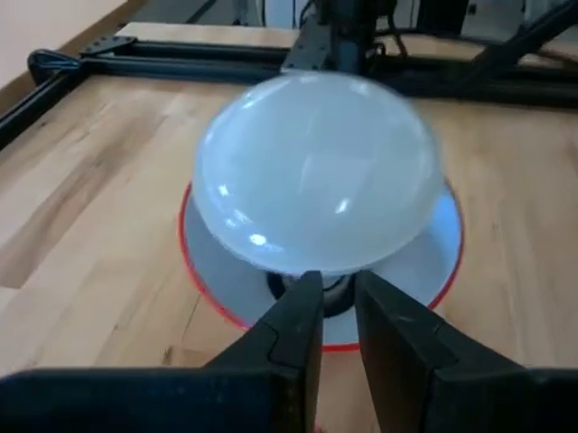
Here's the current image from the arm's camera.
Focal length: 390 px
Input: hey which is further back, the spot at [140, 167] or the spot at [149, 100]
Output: spot at [149, 100]
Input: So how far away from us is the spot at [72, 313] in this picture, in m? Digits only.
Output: 0.296
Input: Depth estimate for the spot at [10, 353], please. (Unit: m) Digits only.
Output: 0.277
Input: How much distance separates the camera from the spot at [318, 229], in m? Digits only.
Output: 0.129
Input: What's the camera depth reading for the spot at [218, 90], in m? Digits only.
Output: 0.511
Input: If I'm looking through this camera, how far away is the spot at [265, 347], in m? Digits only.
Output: 0.063
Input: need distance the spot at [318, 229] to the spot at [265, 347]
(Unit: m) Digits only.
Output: 0.070
